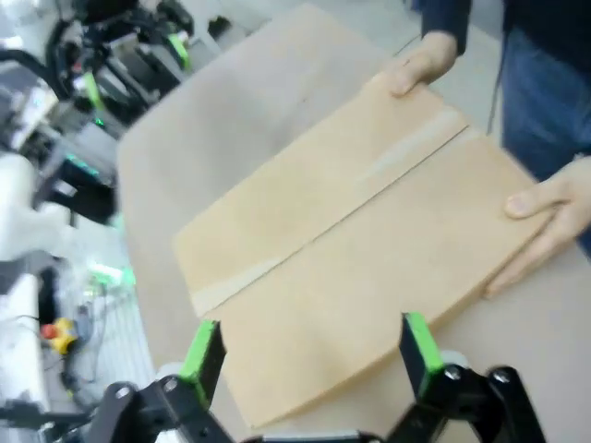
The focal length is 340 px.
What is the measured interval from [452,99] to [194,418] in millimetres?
1639

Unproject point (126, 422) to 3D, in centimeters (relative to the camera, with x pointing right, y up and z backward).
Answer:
(-4.9, -5.7, -8.1)

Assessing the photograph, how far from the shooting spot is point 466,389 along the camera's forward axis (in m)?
0.085

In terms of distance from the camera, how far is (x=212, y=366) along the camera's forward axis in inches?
4.74

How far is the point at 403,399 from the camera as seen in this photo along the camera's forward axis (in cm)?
29.8

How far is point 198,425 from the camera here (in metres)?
0.080

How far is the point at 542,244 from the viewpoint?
0.725 feet

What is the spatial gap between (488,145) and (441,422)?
0.272m

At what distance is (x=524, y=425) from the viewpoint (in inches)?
2.49

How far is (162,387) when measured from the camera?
93 millimetres

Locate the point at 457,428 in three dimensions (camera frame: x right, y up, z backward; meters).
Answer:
(0.159, -0.188, -0.255)

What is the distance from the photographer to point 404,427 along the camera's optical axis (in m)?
0.074

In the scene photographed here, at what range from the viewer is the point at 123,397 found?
0.278ft

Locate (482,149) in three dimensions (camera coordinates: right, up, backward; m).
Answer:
(0.176, 0.075, -0.269)
